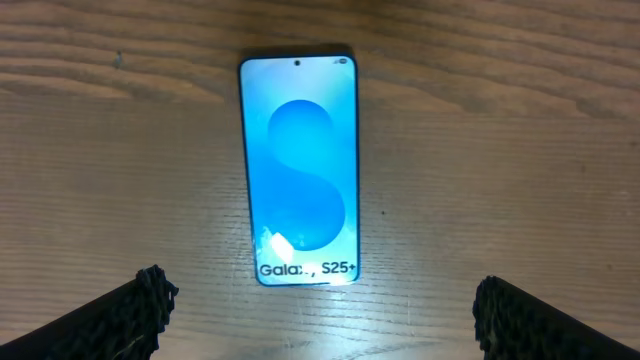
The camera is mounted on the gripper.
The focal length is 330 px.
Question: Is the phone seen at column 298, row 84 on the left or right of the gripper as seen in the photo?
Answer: left

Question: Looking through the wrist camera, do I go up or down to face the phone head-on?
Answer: up

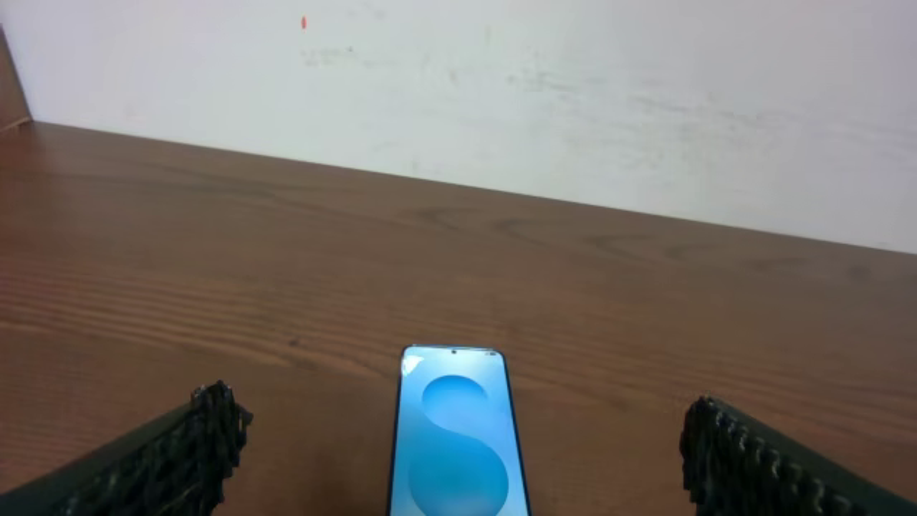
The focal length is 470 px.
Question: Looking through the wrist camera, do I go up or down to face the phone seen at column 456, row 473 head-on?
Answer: down

